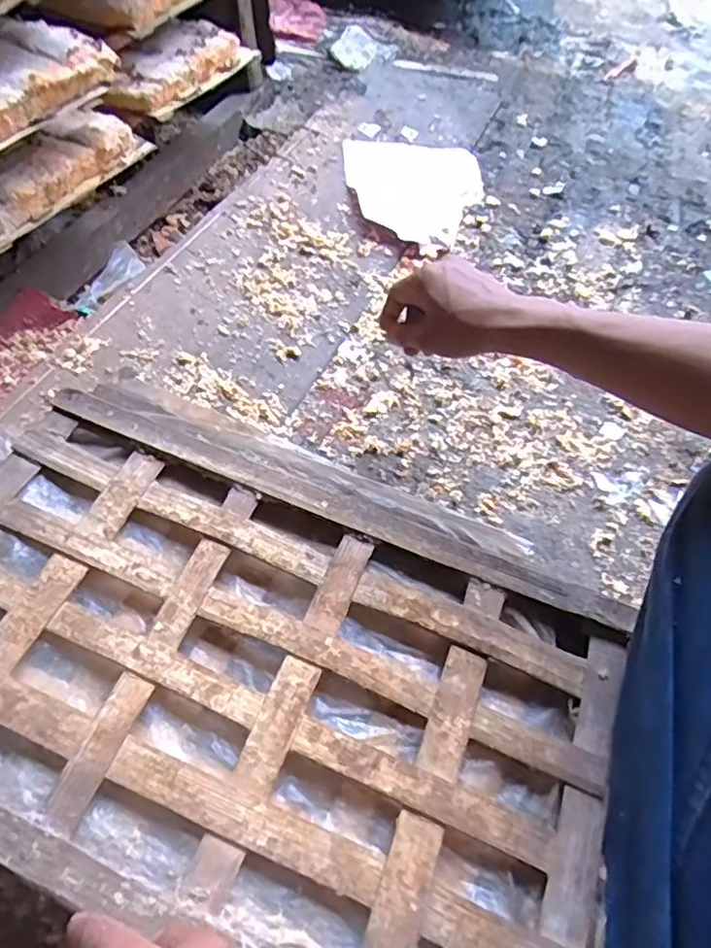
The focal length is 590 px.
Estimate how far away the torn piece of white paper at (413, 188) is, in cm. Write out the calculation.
Endpoints: (347, 187), (483, 188)
Physical size ~ 20.3 cm
Size in the image = sqrt((483 - 347)**2 + (188 - 187)**2) = 136 px
Distance = focal length * physical size / size in the image = 590 * 20.3 / 136 = 88.1 cm
